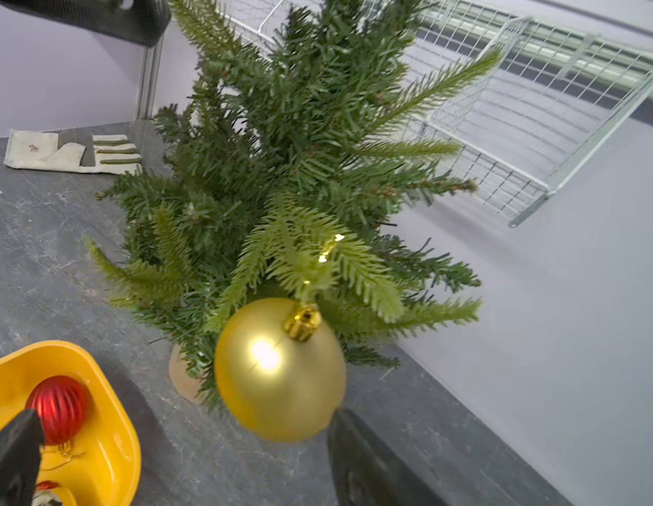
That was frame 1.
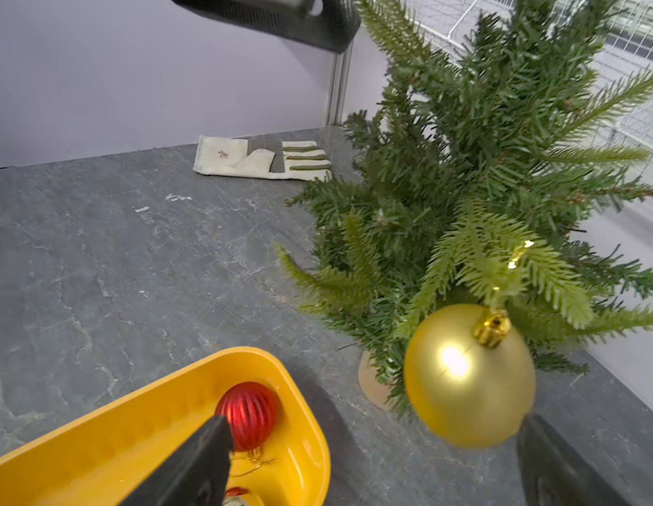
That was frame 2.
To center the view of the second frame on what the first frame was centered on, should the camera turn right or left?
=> Right
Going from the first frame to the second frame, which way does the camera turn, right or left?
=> Left
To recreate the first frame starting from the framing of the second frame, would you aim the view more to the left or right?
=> Right
